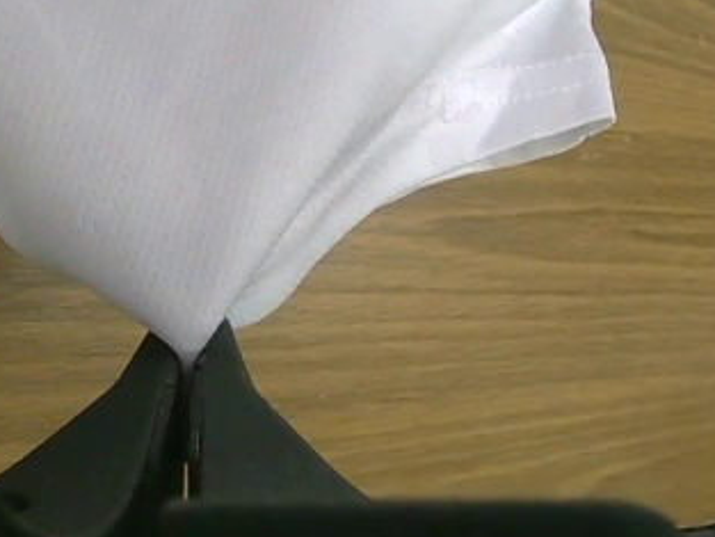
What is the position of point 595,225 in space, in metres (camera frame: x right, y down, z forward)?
(0.065, -0.012, 0.260)

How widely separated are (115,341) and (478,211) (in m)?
0.099

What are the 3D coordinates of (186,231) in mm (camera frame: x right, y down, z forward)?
(-27, -6, 138)

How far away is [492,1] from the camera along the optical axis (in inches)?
7.65

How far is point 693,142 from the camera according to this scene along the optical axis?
0.884ft

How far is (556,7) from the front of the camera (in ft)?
0.690

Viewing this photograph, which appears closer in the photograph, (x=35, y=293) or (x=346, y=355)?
(x=35, y=293)

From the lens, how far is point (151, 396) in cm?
10.5

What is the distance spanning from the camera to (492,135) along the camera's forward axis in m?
0.208

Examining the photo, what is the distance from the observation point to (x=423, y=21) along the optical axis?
17.8 cm

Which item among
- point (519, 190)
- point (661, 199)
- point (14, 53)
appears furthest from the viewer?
point (661, 199)

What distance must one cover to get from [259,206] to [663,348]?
0.635 feet

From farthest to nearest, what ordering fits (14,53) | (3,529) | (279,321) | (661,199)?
1. (661,199)
2. (279,321)
3. (14,53)
4. (3,529)

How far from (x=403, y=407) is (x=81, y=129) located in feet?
0.458

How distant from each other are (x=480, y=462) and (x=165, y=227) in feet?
0.540

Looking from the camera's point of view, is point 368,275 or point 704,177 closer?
point 368,275

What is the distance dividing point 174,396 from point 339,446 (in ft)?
0.453

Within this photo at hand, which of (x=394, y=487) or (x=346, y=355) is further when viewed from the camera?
(x=394, y=487)

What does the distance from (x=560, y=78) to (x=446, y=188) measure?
1.45 inches

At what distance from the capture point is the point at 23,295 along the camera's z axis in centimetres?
17.6

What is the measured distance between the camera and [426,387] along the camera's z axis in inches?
9.80

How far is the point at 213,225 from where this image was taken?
0.140 m

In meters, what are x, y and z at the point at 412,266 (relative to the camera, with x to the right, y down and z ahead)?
(0.013, -0.001, 0.230)
